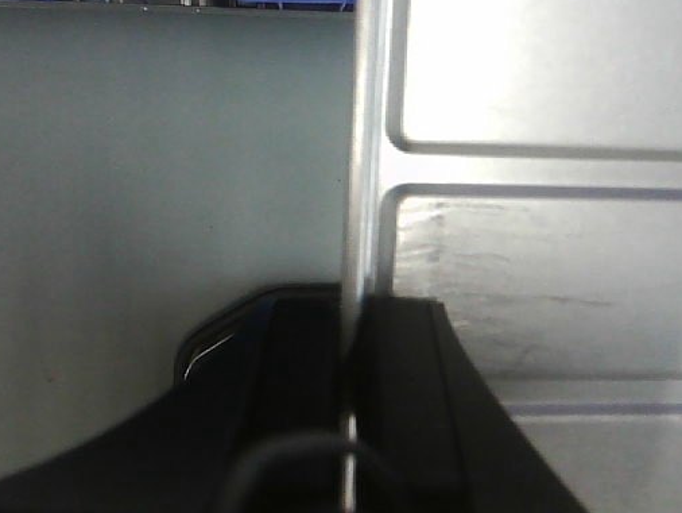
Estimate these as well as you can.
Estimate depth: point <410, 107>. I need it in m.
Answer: 0.117
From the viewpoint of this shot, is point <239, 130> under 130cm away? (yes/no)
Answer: yes
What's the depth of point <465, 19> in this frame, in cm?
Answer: 11.4
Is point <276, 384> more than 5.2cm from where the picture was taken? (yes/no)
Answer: yes
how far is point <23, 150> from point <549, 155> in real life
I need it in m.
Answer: 0.929
